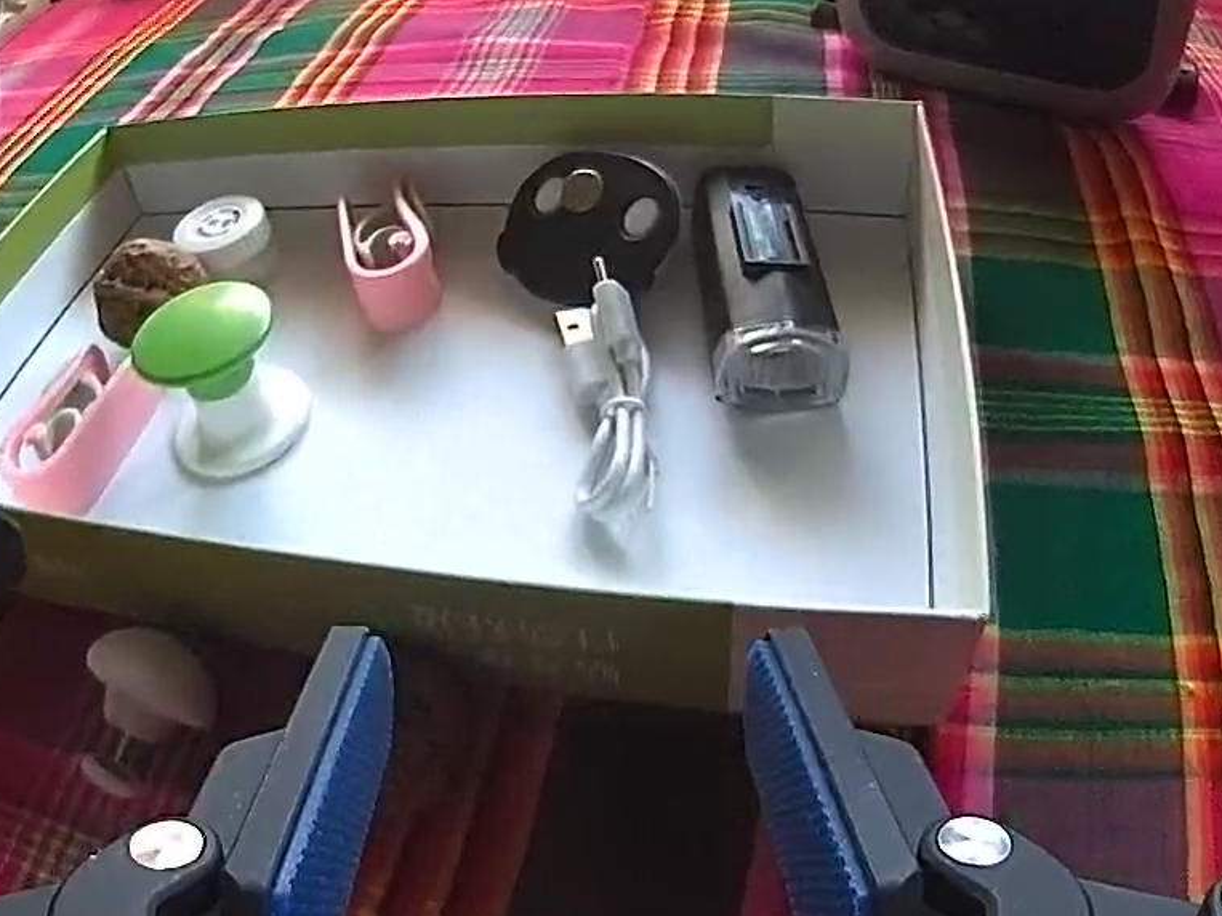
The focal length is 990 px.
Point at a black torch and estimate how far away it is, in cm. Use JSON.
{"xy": [767, 295], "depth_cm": 19.8}
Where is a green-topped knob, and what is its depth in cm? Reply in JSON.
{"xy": [207, 343], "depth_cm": 19.7}
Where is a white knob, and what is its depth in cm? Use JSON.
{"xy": [151, 687], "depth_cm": 15.5}
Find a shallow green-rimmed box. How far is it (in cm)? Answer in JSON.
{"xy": [952, 359], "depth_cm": 17.1}
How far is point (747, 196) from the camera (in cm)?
22.3
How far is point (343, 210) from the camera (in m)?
0.25
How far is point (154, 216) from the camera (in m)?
0.29
